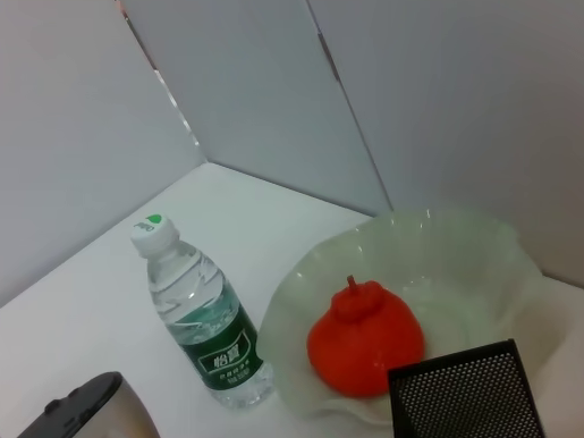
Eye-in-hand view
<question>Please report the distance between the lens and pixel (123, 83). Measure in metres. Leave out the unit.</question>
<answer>0.903</answer>
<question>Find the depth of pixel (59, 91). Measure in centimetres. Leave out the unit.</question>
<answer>86.0</answer>
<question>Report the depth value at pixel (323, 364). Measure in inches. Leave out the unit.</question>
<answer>20.1</answer>
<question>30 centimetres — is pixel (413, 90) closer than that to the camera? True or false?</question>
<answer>false</answer>
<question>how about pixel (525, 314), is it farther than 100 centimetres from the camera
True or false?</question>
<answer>false</answer>
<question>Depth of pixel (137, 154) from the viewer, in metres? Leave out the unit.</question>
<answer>0.942</answer>
